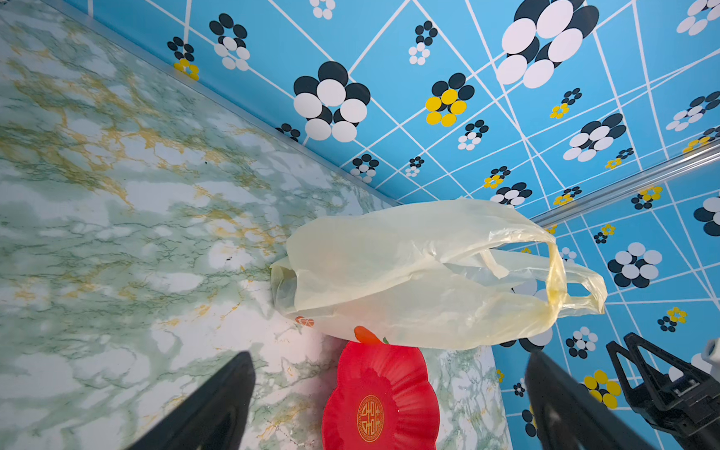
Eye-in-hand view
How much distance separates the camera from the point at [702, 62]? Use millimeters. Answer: 448
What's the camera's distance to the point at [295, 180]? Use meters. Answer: 0.568
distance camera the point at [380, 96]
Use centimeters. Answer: 54.0
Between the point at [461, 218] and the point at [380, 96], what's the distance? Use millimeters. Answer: 394
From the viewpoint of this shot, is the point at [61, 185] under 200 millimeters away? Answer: No.
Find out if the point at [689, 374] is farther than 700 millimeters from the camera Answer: No.
